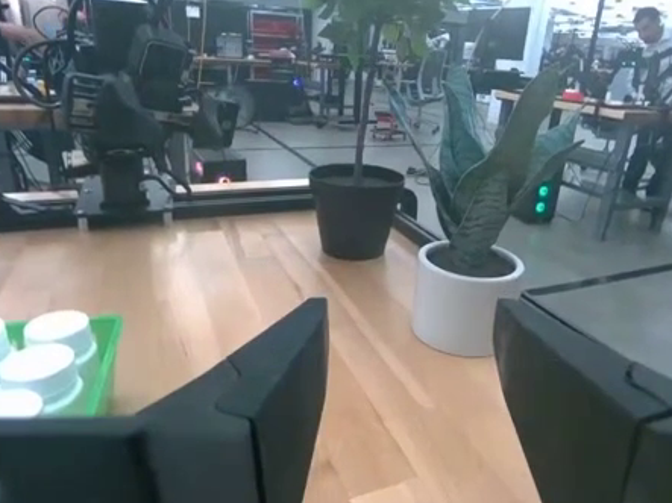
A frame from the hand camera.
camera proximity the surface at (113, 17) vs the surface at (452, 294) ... surface at (452, 294)
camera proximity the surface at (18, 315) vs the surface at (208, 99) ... surface at (18, 315)
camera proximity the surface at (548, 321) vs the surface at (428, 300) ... surface at (548, 321)
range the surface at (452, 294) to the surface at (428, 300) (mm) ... 28
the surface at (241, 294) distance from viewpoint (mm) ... 521
